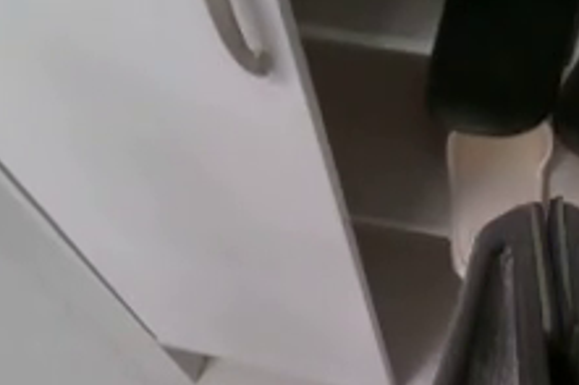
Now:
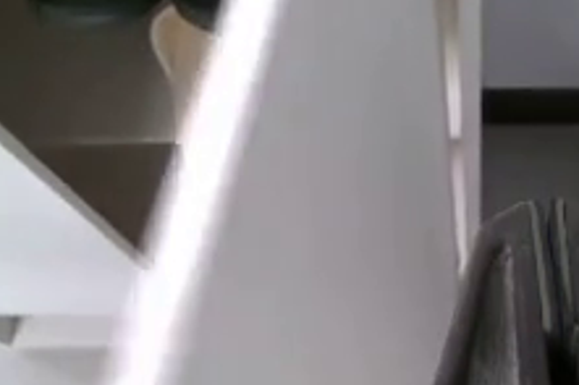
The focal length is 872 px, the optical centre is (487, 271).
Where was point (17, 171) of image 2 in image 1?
[337, 239]
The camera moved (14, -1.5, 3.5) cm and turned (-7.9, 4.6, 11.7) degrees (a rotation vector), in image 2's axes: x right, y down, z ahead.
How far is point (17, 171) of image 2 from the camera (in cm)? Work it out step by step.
Match in image 1: (337, 239)
Lens distortion: small
Corrected for the turn = (337, 239) rotated by (7.9, -4.6, -11.7) degrees = (246, 156)
Disparity in x = 246 − 17 = 229 px
Pixels from centre = 246 − 487 = -241 px
Depth = (focal length × move right − pixels from centre × move ahead) ÷ disparity = (872 × 14 − (-241) × 3.5) ÷ 229 = (12208 − (-843.5)) ÷ 229 = 13051.5 ÷ 229 = 57.0 cm
